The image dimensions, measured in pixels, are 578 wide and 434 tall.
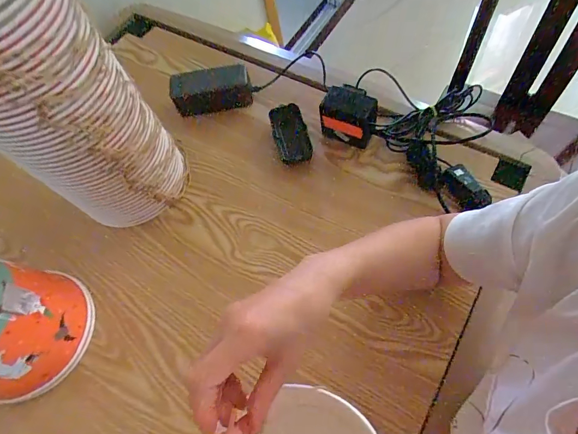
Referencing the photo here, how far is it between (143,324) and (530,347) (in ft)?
1.461

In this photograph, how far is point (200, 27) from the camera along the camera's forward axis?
81.5 centimetres

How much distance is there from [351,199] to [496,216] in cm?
23.6

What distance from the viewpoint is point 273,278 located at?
0.502 meters

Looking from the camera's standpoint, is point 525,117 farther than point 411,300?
Yes

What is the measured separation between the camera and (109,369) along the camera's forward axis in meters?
0.474

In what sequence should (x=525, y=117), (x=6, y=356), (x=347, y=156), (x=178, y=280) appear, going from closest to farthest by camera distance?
(x=6, y=356) < (x=178, y=280) < (x=347, y=156) < (x=525, y=117)

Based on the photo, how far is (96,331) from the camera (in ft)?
1.641

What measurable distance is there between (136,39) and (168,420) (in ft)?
2.246

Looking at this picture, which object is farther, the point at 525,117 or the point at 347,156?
the point at 525,117

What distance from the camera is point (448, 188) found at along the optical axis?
50.2cm

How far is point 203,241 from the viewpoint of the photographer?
539mm

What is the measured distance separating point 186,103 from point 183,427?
0.493 m

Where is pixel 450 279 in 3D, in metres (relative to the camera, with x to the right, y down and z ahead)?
(0.196, 0.076, 0.427)

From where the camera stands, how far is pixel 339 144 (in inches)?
22.66

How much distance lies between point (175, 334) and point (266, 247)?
162mm

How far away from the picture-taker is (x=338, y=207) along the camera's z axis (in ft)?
1.800

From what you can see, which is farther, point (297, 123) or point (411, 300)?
point (297, 123)

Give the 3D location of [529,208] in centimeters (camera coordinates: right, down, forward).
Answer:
(21.3, -0.8, 30.5)

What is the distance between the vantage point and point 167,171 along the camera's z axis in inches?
21.10

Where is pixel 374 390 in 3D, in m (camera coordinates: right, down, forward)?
(0.102, 0.205, 0.425)

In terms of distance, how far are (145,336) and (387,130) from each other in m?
0.451

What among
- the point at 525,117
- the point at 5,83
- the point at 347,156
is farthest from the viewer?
the point at 525,117
